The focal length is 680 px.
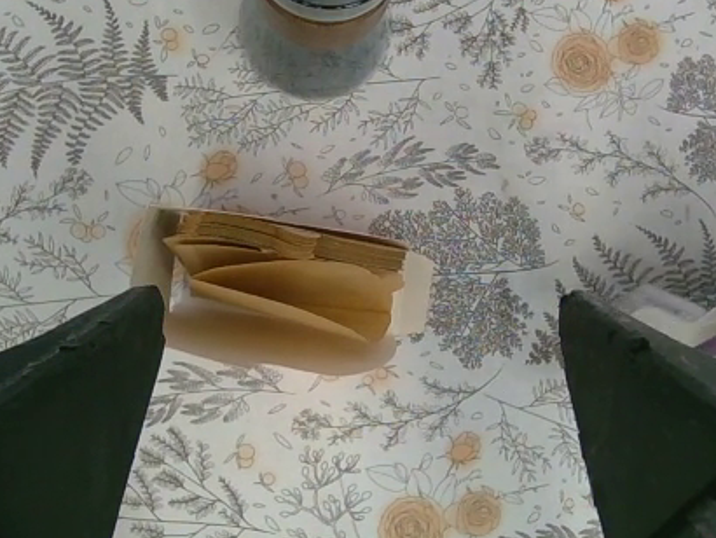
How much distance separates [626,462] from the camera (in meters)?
0.113

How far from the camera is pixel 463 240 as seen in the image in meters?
0.412

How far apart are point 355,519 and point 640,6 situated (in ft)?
1.195

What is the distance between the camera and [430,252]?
0.411 metres

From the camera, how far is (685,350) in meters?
0.109

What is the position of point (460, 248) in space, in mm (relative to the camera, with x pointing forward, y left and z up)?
(412, -62, 12)

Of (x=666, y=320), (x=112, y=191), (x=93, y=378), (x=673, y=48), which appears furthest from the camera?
(x=673, y=48)

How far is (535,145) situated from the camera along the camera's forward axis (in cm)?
41.6

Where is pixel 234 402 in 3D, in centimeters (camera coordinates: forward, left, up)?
(40.0, 7.1, -7.7)

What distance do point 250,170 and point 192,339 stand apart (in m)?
0.146

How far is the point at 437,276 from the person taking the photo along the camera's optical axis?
0.411 m

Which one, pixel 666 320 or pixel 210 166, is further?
pixel 210 166

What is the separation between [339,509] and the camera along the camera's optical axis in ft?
1.336

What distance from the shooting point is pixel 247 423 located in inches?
15.79

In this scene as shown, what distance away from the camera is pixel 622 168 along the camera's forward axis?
0.422 meters

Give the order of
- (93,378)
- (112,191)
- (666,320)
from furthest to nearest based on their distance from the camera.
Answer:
(112,191) > (666,320) > (93,378)

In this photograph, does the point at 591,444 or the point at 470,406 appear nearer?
the point at 591,444

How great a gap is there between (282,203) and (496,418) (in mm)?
182

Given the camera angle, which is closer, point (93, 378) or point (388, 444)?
point (93, 378)

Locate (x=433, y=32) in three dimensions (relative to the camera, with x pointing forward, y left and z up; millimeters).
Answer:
(409, -47, 146)

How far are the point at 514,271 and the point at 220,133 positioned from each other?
19.5 centimetres

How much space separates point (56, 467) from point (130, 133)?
1.054 feet

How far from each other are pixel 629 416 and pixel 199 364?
0.318 meters
